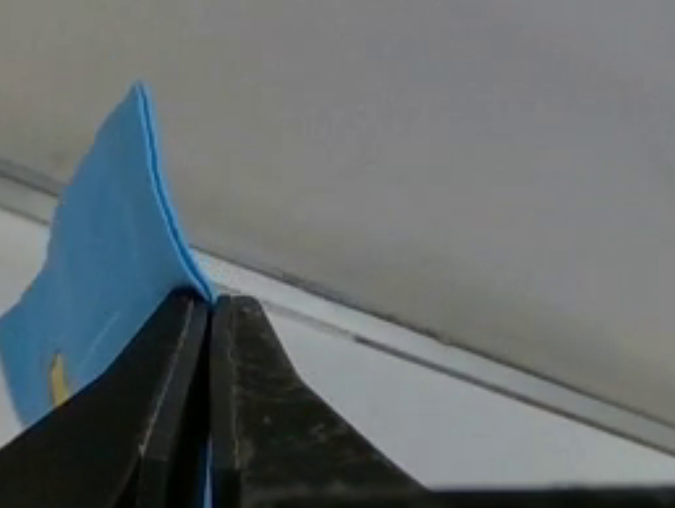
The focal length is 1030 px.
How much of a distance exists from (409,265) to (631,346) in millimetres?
201

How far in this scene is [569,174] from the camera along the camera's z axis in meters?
0.656

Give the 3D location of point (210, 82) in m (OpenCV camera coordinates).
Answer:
(-0.077, -0.103, 0.608)

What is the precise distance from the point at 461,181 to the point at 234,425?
585 mm

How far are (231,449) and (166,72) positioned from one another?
537 mm

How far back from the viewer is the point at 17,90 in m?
0.622

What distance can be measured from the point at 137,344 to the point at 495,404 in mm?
712

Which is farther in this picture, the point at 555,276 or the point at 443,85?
the point at 555,276

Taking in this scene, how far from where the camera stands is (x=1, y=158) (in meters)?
0.674

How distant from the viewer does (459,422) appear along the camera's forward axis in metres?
0.781

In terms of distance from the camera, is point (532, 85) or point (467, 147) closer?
point (532, 85)

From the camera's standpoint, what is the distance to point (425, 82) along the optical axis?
59.7cm

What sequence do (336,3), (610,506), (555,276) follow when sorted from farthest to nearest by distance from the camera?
(555,276), (336,3), (610,506)

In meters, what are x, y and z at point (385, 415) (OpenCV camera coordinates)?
(0.033, 0.115, 0.749)

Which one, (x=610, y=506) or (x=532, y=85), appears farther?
(x=532, y=85)

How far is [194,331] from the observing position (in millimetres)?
133

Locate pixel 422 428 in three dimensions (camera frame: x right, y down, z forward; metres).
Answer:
(0.060, 0.126, 0.761)

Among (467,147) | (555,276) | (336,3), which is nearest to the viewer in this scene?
(336,3)

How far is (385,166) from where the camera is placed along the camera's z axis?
26.00 inches

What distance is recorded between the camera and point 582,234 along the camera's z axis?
2.323ft

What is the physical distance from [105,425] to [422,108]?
0.536 metres

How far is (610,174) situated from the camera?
65.4 centimetres

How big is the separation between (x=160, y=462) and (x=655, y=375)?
0.817 metres
